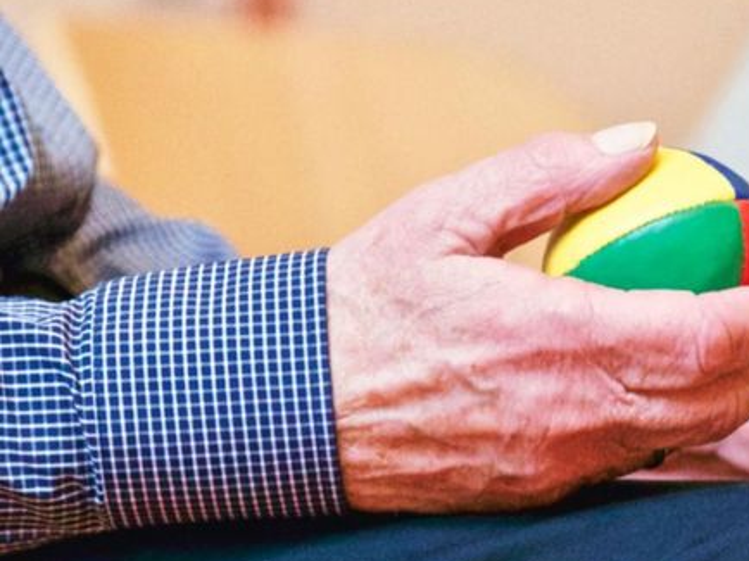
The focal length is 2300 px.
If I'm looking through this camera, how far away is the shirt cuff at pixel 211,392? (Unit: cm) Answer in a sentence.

It's 69.1 cm away.

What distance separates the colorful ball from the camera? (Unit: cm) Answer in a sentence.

I'd say 71.2 cm.

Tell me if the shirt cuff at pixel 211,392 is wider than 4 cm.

Yes

